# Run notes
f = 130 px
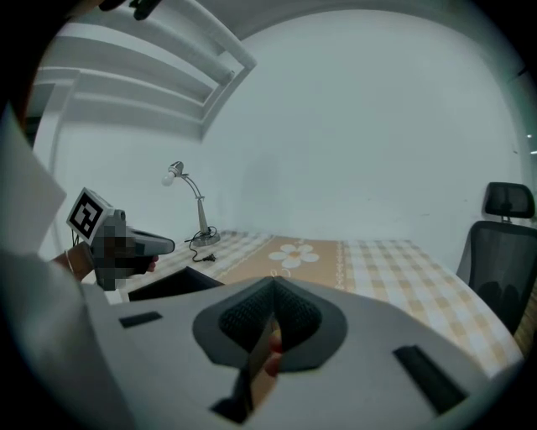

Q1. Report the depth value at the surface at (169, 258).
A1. 436 millimetres.

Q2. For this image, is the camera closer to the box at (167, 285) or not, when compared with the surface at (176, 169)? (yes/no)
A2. Yes.

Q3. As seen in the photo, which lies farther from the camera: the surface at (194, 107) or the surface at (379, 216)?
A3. The surface at (194, 107).

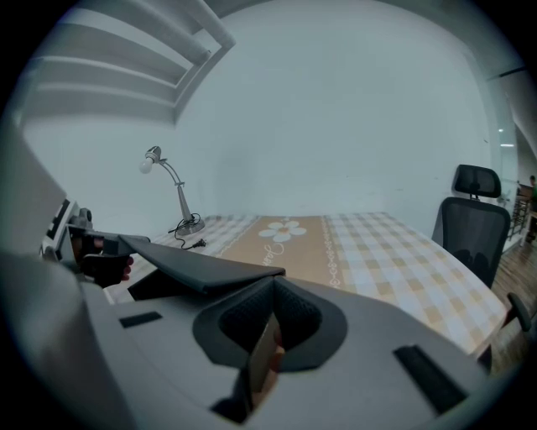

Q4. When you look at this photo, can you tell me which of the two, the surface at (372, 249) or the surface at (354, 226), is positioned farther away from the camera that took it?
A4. The surface at (354, 226).

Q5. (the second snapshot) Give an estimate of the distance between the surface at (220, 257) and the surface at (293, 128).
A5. 596 millimetres.

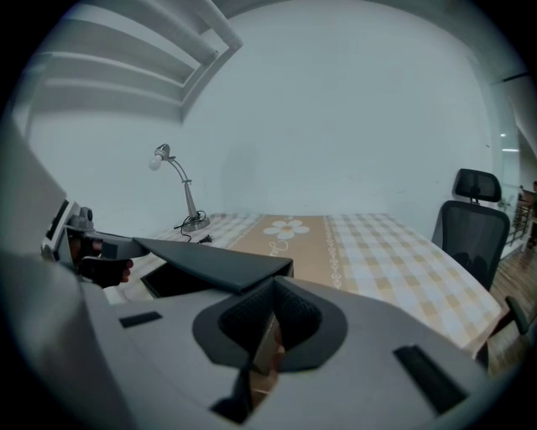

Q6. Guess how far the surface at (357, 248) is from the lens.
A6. 308 millimetres.

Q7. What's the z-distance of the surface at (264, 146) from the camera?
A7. 592 millimetres.

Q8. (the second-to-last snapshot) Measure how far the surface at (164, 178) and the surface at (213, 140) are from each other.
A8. 405 millimetres.

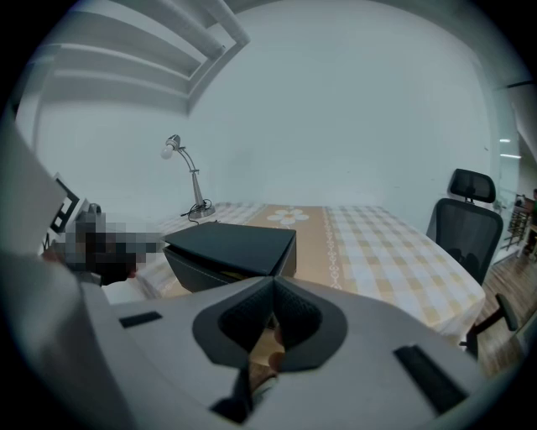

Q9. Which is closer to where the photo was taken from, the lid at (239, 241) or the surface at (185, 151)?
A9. The lid at (239, 241).

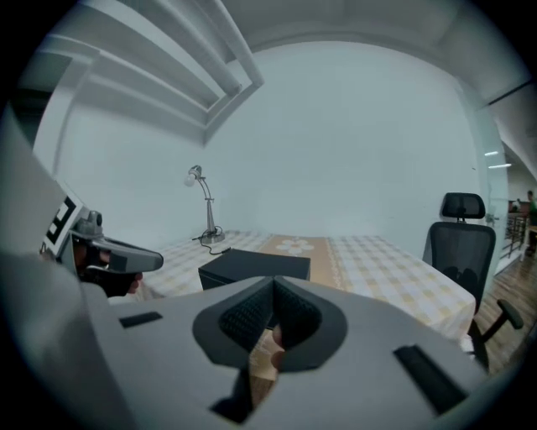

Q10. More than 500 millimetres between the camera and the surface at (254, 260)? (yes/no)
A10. No.

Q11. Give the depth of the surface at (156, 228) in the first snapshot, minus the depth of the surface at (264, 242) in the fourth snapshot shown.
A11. 429 millimetres.

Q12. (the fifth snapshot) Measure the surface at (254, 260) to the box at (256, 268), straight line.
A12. 34 millimetres.

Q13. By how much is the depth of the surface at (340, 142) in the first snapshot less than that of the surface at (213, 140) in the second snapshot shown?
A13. 165 millimetres.

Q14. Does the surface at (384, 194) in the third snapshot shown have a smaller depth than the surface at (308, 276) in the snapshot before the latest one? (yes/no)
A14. No.

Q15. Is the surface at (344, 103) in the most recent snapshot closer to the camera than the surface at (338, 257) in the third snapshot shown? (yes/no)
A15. No.

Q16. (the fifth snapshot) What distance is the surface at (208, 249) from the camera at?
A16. 566 millimetres.

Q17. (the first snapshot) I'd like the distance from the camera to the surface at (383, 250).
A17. 354 millimetres.

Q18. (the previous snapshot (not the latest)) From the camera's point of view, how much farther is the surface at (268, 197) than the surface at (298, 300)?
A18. 658 millimetres.

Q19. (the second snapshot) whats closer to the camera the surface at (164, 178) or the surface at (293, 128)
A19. The surface at (293, 128).

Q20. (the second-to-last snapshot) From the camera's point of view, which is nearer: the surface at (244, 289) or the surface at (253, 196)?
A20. The surface at (244, 289).

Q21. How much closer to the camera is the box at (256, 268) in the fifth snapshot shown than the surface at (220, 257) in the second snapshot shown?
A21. 113 millimetres.

